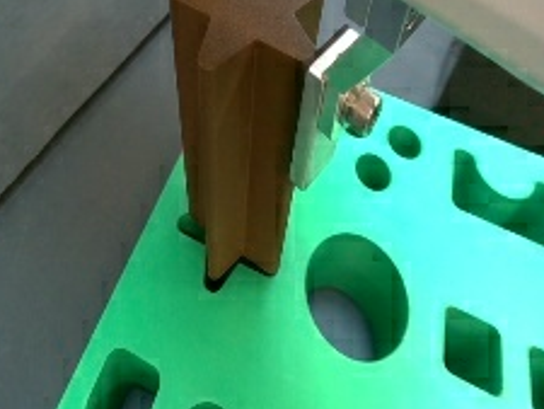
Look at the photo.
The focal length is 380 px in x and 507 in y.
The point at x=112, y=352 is 4.8 cm above the table.
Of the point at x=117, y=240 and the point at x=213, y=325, the point at x=213, y=325 is higher.
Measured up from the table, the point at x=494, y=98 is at 3.8 cm.
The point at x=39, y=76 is 3.1 cm above the table.
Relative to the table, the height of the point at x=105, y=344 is 4.8 cm.
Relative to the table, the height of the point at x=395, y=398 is 4.7 cm.
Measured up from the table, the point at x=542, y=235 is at 3.1 cm.
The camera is 22.4 cm above the table.
